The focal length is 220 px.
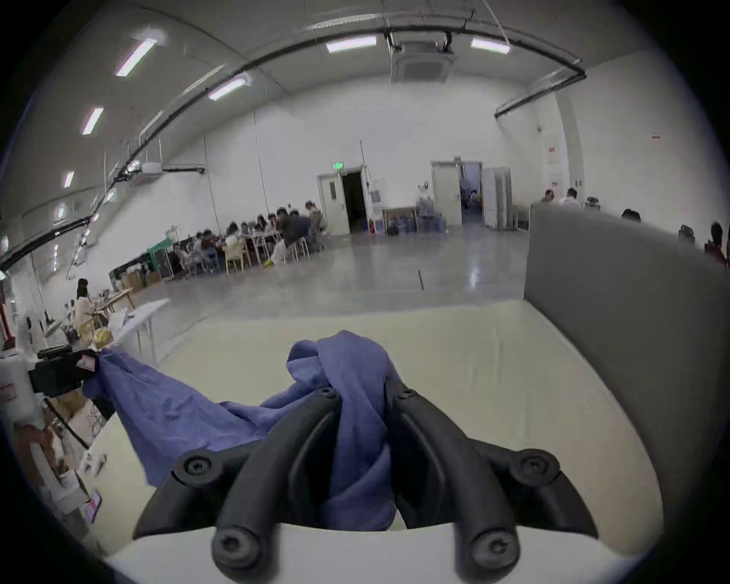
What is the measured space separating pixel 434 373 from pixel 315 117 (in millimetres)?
7601

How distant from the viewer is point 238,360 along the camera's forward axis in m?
0.824

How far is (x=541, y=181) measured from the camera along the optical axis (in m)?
5.168

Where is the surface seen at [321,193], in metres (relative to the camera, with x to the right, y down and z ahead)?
(-1.385, -3.162, 6.367)

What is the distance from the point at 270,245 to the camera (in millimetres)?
5085

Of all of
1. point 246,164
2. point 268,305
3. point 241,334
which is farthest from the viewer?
point 246,164

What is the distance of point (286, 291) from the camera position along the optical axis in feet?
9.908

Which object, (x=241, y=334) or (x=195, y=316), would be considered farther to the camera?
(x=195, y=316)

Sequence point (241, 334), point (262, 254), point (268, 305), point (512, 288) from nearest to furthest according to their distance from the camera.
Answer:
point (241, 334) → point (512, 288) → point (268, 305) → point (262, 254)

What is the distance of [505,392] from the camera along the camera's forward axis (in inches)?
19.78

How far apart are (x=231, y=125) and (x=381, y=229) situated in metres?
6.814

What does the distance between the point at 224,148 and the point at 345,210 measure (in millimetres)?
5320

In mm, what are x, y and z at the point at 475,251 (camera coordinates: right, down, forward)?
(2091, -768, 3716)

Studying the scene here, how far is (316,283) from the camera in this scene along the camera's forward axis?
3135 mm

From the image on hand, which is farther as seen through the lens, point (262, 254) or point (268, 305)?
point (262, 254)

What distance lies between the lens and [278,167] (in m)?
6.017

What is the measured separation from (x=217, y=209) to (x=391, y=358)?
892.8 centimetres

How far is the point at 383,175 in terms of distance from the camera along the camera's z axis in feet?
19.612

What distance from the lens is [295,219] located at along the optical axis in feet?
14.591

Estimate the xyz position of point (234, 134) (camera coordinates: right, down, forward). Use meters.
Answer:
(-4.653, -5.654, 5.448)

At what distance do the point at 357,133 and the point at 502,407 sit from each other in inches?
283.76

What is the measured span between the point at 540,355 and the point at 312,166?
284.43 inches

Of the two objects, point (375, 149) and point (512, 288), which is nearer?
point (512, 288)
